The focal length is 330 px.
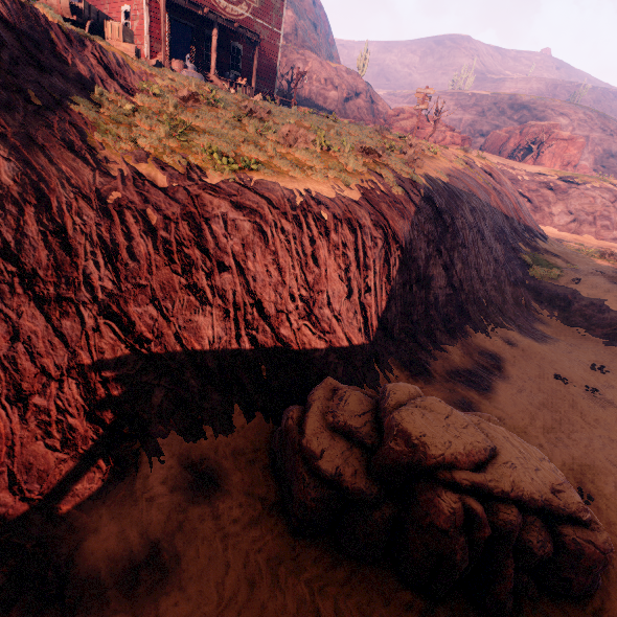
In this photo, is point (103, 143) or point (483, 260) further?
point (483, 260)

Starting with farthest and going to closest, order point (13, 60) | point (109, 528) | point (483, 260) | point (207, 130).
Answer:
1. point (483, 260)
2. point (207, 130)
3. point (13, 60)
4. point (109, 528)

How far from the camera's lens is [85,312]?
19.6ft

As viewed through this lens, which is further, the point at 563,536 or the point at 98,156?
the point at 98,156

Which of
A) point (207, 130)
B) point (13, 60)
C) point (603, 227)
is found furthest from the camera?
point (603, 227)

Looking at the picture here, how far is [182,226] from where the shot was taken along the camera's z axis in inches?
286

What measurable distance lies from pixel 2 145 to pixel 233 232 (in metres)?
4.23

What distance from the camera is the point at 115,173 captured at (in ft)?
23.5

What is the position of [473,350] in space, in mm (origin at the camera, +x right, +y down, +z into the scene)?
(5819, 1487, 12034)

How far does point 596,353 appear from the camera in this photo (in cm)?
1390

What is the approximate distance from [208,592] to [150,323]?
447cm

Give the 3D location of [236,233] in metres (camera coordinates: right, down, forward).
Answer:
(-1.67, -1.75, 7.71)

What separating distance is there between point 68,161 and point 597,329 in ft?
66.3

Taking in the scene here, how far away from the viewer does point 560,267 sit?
18.4 metres

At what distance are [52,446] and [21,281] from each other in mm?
2745

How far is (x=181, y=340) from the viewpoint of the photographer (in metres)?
6.96

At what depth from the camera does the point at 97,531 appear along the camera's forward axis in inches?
196

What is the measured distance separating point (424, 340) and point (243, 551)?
8301mm

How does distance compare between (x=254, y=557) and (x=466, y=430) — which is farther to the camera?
(x=466, y=430)

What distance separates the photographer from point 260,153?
1003 cm

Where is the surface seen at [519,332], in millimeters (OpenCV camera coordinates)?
(8788, 968, 14233)

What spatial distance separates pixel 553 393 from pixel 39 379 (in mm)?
13283

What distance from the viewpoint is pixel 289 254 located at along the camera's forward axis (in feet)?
27.1
